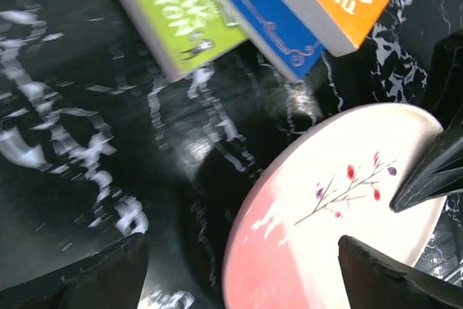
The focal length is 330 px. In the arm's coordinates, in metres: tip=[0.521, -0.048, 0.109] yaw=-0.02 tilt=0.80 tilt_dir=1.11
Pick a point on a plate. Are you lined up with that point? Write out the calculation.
Plate: at (328, 188)
Where the gripper would land if it went straight down: (193, 206)
Offset right in the picture ≈ 0.080 m
Offset up in the picture ≈ 0.016 m
Picture right, in the arm's axes = (cos(yaw), sin(yaw)) = (cos(-0.02), sin(-0.02)) = (1.000, -0.020)
Picture up, in the arm's axes = (-sin(yaw), cos(yaw)) = (0.020, 1.000)
Move = offset right × picture right + offset up × picture up = 0.080 × (1.000, -0.020) + 0.016 × (0.020, 1.000) = (0.080, 0.014) m
Target = tip + move = (0.521, -0.048) + (0.080, 0.014) = (0.601, -0.034) m
Length of the move = √(0.080² + 0.014²) = 0.081 m
Lined up (within 0.02 m)? 0.081 ≥ 0.02, so no
